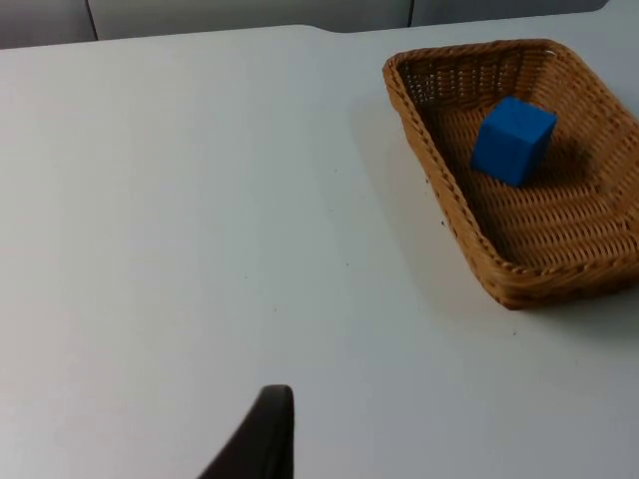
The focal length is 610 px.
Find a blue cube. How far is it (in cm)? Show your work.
Pixel: (513, 139)
Edges: (497, 178), (527, 104)
Size in the image = sqrt((527 - 497)^2 + (178 - 104)^2) = 80 px
Physical size ≈ 7.0 cm
Depth = focal length * physical size / size in the image = 610 * 7.0 / 80 = 53.4 cm
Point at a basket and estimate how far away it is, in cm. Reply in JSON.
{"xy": [553, 239], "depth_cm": 52.6}
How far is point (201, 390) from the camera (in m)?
0.436
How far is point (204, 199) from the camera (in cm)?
56.4
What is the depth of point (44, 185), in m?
0.572
